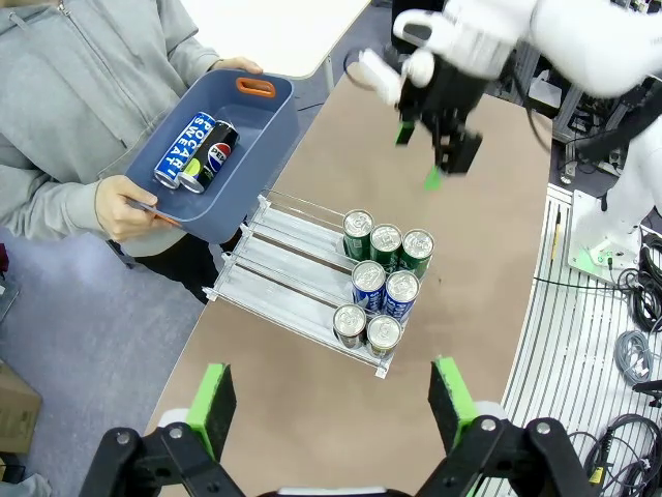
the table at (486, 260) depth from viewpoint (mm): 713
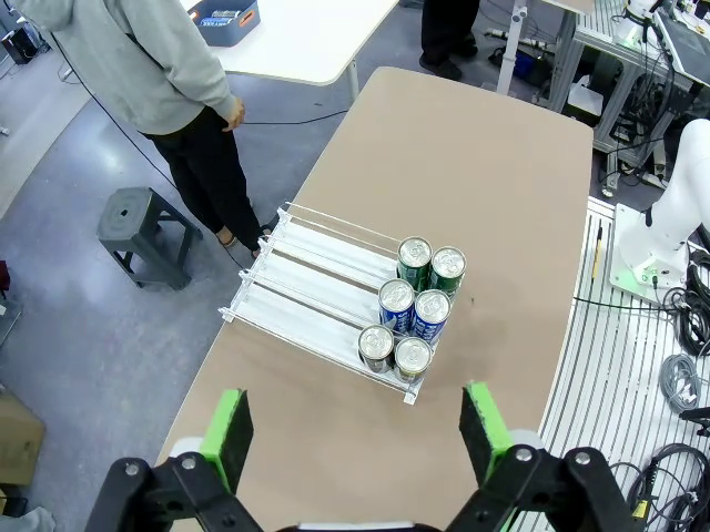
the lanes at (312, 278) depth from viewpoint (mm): 739
